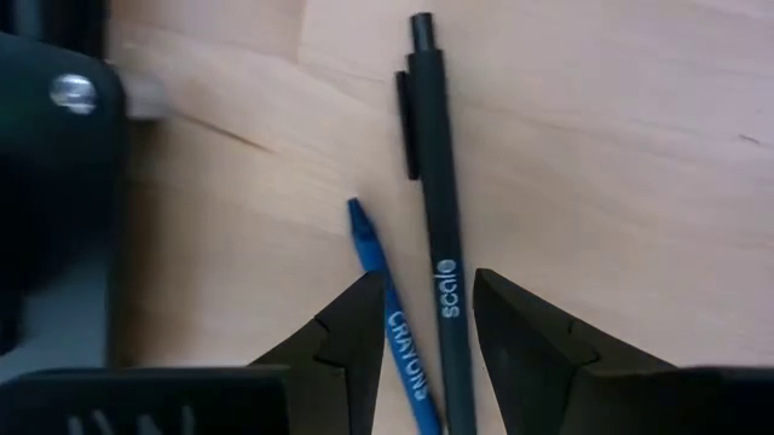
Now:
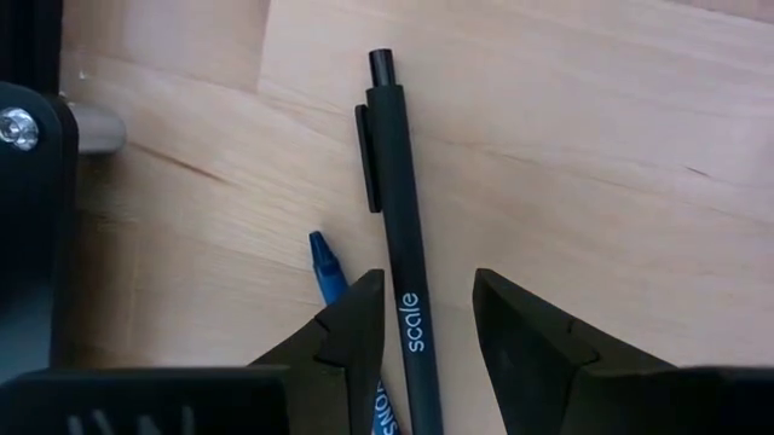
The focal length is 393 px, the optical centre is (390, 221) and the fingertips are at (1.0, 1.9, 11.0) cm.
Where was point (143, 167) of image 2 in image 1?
[187, 134]
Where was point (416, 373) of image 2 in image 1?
[449, 340]
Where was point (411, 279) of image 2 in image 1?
[445, 247]
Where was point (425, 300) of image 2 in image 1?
[460, 267]
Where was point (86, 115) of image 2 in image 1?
[133, 82]
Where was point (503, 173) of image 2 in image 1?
[541, 140]
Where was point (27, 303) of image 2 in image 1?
[86, 267]
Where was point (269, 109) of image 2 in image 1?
[309, 77]
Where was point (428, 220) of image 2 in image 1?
[465, 188]
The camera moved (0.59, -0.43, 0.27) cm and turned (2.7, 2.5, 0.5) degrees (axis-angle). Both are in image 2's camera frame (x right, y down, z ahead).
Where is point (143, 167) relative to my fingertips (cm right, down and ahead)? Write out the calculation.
Same point in image 1: (187, 134)
Lens distortion: small
Corrected for the turn = (187, 134) rotated by (-2.7, -2.5, -0.5) degrees = (166, 153)
Parallax in x = 166 − 143 = 23 px
Pixels from centre = 166 − 390 = -224 px
Depth = (focal length × move right − pixels from centre × move ahead) ÷ parallax = (393 × 0.59 − (-224) × 0.27) ÷ 23 = (231.87 − (-60.48)) ÷ 23 = 292.35 ÷ 23 = 12.7 cm
Right of the camera = (x − centre x) × depth ÷ focal length = (143 − 390) × 12.7 ÷ 393 = -8.0 cm
Down from the camera = (y − centre y) × depth ÷ focal length = (167 − 221) × 12.7 ÷ 393 = -1.7 cm
From the fingertips = (right, down, depth) − fingertips = (-8.0, -1.7, 12.7) − (1.0, 1.9, 11.0) = (-9.0, -3.6, 1.7) cm
Would the fingertips close on that exact spot? no
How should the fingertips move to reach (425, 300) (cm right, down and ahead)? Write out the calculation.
Same point in image 1: (460, 267)
Lens distortion: small
Corrected for the turn = (460, 267) rotated by (-2.7, -2.5, -0.5) degrees = (443, 285)
Parallax in x = 443 − 425 = 18 px
Pixels from centre = 443 − 390 = 53 px
Depth = (focal length × move right − pixels from centre × move ahead) ÷ parallax = (393 × 0.59 − 53 × 0.27) ÷ 18 = (231.87 − 14.31) ÷ 18 = 217.56 ÷ 18 = 12.1 cm
Right of the camera = (x − centre x) × depth ÷ focal length = (425 − 390) × 12.1 ÷ 393 = 1.1 cm
Down from the camera = (y − centre y) × depth ÷ focal length = (300 − 221) × 12.1 ÷ 393 = 2.4 cm
From the fingertips = (right, down, depth) − fingertips = (1.1, 2.4, 12.1) − (1.0, 1.9, 11.0) = (0.1, 0.5, 1.1) cm
Would the fingertips close on that exact spot? maybe
